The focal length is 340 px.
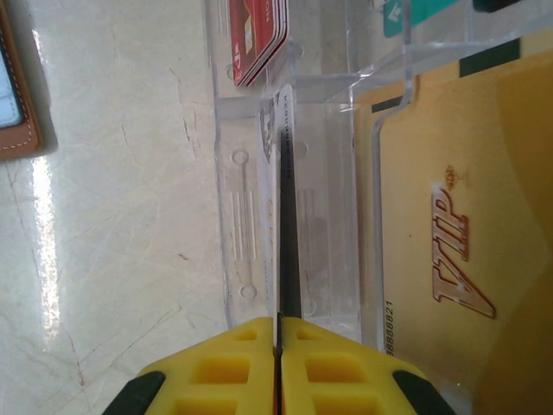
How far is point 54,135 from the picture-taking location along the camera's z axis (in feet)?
0.48

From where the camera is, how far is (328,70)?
14.8cm

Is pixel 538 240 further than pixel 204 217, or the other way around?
pixel 204 217

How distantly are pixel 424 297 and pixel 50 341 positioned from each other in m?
0.16

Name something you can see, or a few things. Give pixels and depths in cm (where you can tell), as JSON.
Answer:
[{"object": "thin dark credit card", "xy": [285, 217]}, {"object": "gold VIP card", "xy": [458, 225], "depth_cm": 7.9}, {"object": "teal card", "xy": [423, 13]}]

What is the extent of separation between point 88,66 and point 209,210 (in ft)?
0.27

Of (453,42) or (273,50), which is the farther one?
(273,50)

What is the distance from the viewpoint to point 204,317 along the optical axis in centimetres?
15.7

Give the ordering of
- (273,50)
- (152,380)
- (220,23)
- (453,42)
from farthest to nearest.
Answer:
1. (220,23)
2. (273,50)
3. (453,42)
4. (152,380)

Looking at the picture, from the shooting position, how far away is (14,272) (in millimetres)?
151

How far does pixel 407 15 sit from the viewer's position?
94mm

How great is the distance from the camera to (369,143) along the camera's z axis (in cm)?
10.4

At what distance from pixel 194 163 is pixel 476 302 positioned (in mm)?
118

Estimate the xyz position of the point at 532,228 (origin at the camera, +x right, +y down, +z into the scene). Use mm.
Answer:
(51, 4, 65)

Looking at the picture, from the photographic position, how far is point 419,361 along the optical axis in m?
0.09

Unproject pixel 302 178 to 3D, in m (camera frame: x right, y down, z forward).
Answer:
(0.013, -0.013, 0.151)

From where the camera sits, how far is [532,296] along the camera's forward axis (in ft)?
0.21

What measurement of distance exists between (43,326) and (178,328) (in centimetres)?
6.1
